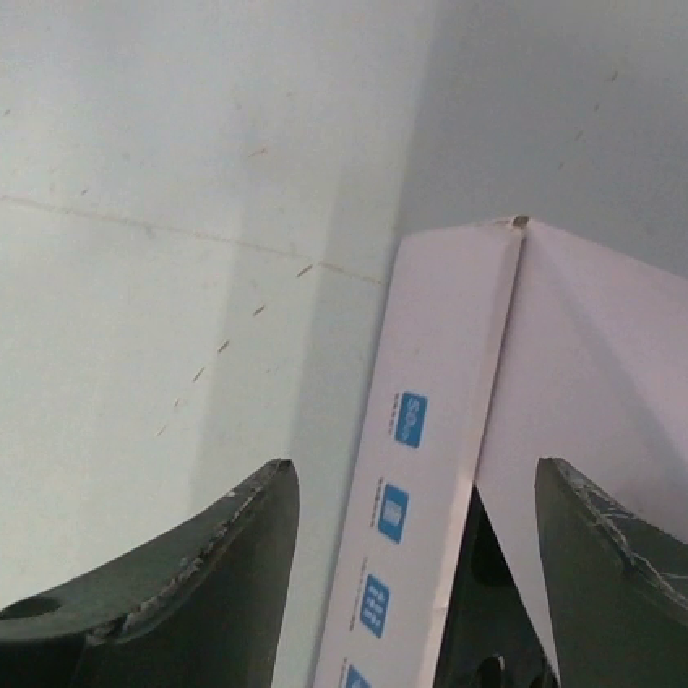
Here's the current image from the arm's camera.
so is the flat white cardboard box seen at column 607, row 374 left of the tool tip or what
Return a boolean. false
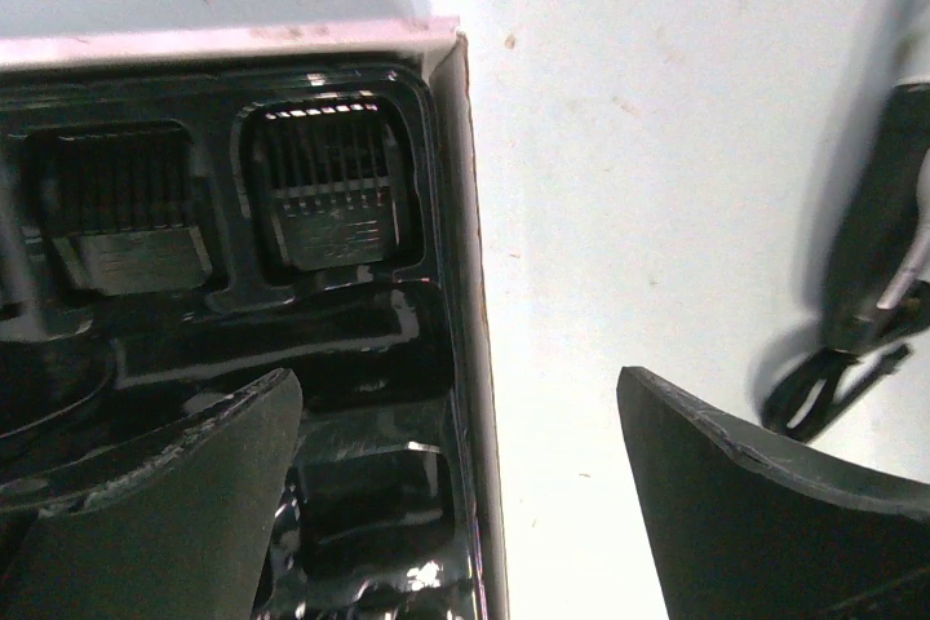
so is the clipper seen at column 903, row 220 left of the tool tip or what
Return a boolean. false
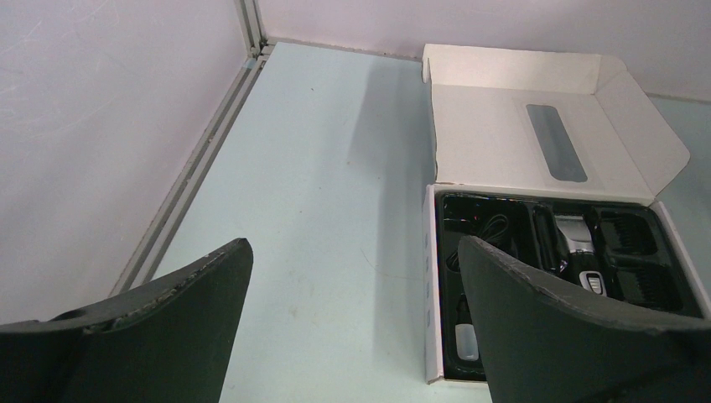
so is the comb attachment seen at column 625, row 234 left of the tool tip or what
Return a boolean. false
